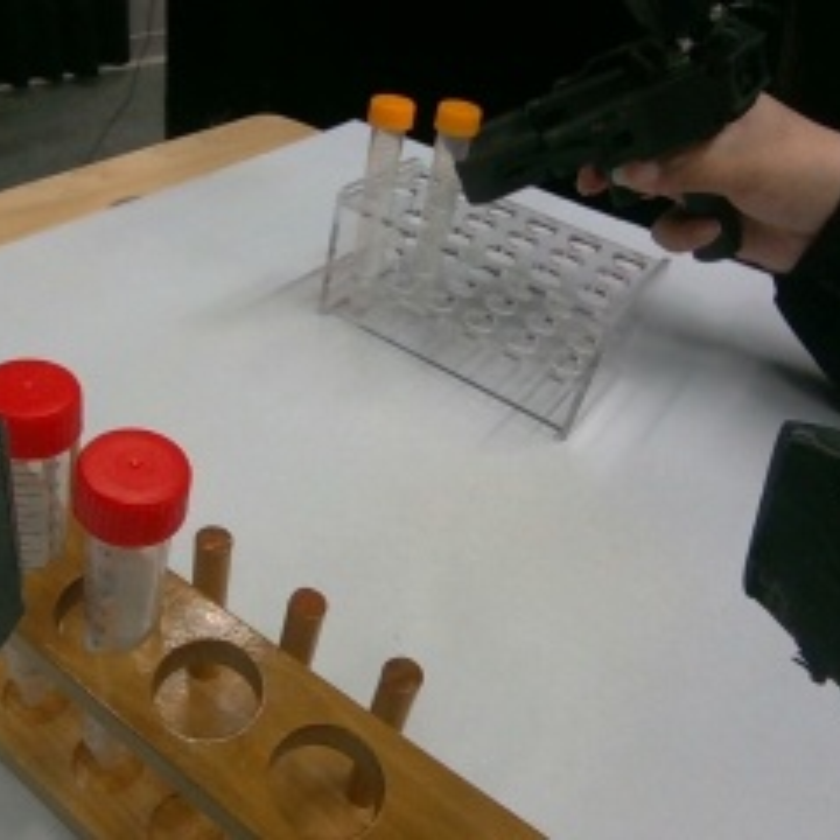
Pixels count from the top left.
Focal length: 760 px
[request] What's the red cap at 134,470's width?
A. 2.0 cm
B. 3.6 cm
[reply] A
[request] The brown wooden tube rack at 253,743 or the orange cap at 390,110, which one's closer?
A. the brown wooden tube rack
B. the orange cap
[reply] A
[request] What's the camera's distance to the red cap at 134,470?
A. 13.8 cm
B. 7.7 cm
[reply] A
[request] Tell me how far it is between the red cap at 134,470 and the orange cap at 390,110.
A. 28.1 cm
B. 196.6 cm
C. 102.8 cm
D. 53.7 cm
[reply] A
